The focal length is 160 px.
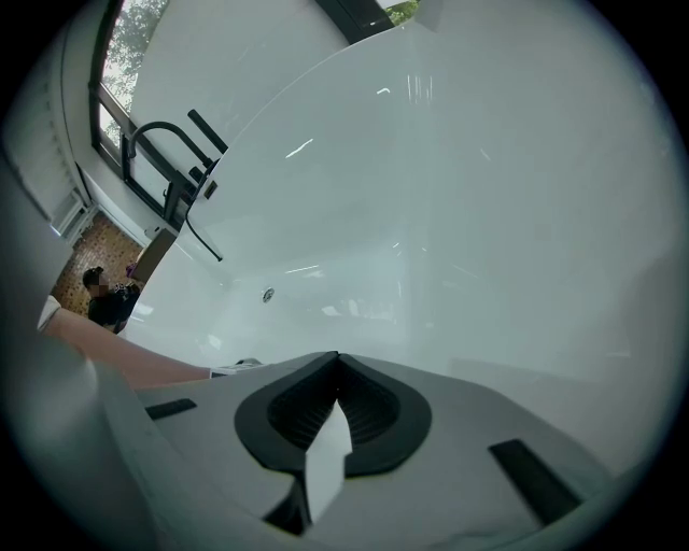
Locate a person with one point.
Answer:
(106, 297)

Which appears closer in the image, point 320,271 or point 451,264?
point 451,264

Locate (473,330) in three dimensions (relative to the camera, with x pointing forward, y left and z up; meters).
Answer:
(0.252, -0.250, -0.114)

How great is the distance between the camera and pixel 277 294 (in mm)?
599

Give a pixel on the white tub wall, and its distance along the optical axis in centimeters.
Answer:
(452,214), 28.2 centimeters

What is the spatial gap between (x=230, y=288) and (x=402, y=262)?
36.46 inches

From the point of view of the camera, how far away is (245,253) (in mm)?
635

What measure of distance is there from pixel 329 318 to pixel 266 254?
0.369 m

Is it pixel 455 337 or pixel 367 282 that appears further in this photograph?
pixel 367 282

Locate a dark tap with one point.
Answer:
(190, 143)

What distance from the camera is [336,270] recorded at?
0.500 meters

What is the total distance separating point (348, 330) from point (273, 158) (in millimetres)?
466

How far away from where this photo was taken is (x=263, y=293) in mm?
650

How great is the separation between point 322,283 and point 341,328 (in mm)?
160

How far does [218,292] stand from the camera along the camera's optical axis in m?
0.854

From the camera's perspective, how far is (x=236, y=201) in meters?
0.452

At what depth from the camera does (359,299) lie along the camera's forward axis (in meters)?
0.424

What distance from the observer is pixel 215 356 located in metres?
0.610

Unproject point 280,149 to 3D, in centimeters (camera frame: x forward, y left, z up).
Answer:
(30.8, 14.3, 28.2)

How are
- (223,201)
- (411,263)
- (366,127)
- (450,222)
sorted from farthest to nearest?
(223,201) > (411,263) > (450,222) > (366,127)
